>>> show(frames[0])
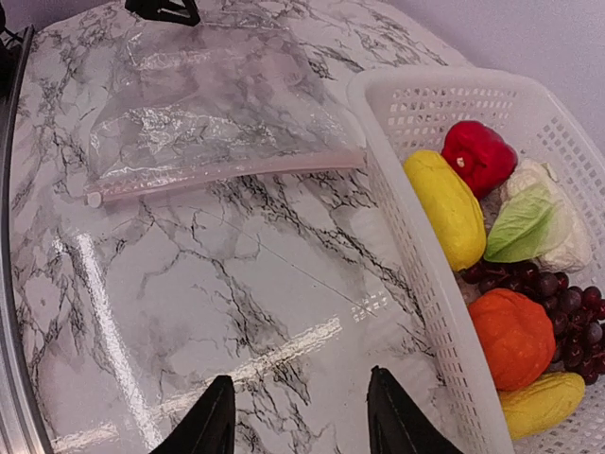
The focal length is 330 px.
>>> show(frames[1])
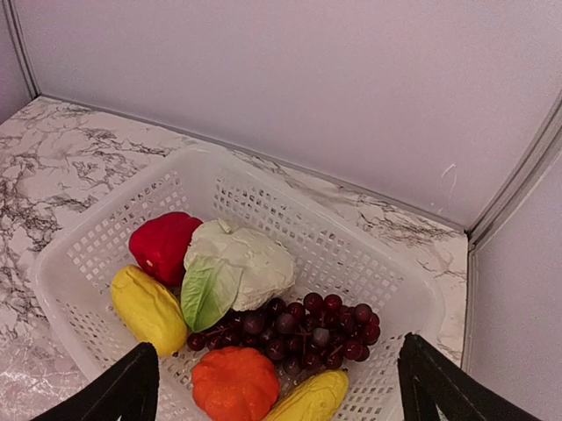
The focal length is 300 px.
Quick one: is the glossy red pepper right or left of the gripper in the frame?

left

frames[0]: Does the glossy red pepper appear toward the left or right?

right

